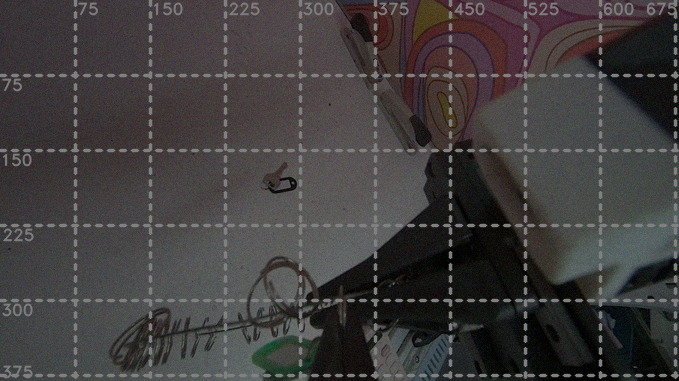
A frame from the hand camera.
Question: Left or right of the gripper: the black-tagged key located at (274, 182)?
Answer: left

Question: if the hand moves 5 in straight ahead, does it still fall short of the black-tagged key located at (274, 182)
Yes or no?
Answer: Yes.

